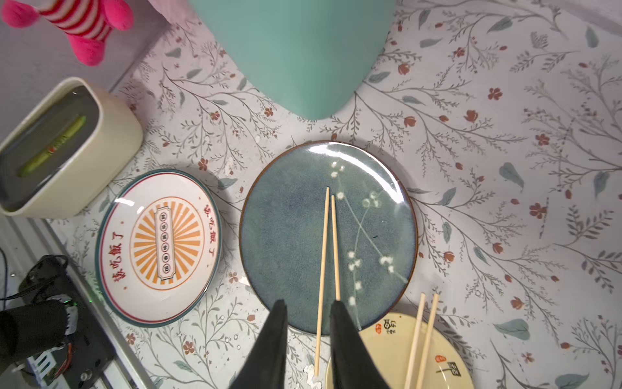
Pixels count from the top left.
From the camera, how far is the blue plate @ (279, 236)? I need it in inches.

11.2 in

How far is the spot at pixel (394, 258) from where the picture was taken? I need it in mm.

250 mm

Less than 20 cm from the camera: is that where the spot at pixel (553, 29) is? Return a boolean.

False

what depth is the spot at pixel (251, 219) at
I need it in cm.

28.3 cm

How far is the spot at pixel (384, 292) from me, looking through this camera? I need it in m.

0.242 m

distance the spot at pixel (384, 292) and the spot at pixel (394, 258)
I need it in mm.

37 mm

